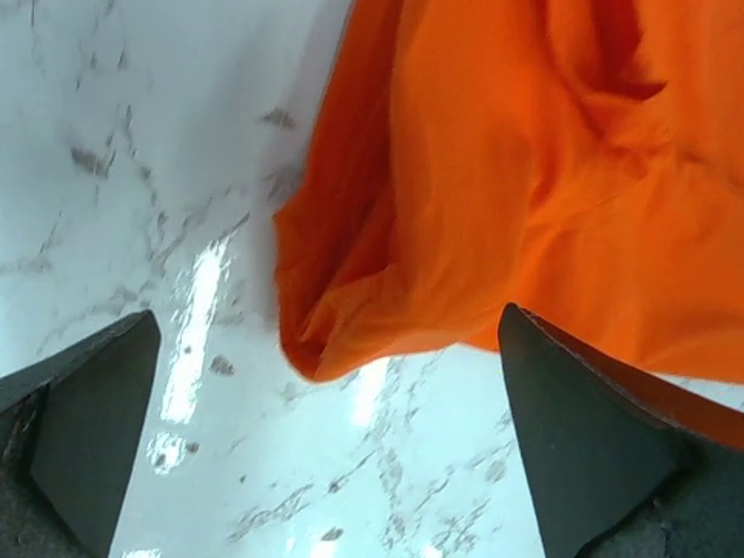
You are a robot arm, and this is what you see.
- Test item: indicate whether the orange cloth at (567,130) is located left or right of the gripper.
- Right
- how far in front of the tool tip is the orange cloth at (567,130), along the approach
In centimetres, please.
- 10.9 cm
